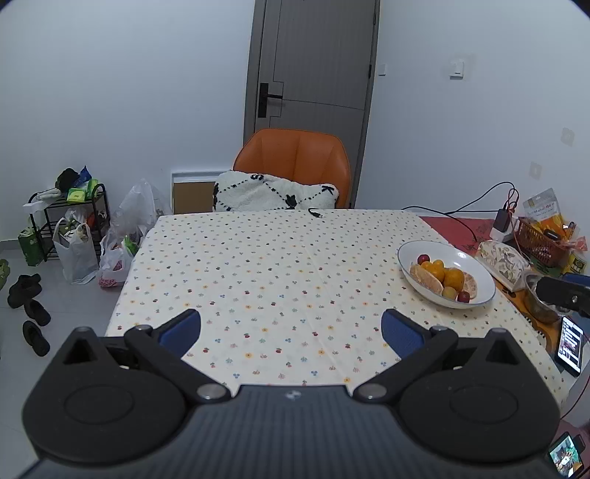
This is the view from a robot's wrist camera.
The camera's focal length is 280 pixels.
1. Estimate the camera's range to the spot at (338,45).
That's 147.8 centimeters.
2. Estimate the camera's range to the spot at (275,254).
That's 50.7 centimeters.
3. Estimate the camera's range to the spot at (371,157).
That's 182.7 centimeters.
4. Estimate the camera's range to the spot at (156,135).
That's 151.6 centimeters.
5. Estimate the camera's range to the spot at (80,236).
That's 126.6 centimeters.
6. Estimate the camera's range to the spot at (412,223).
That's 70.7 centimeters.
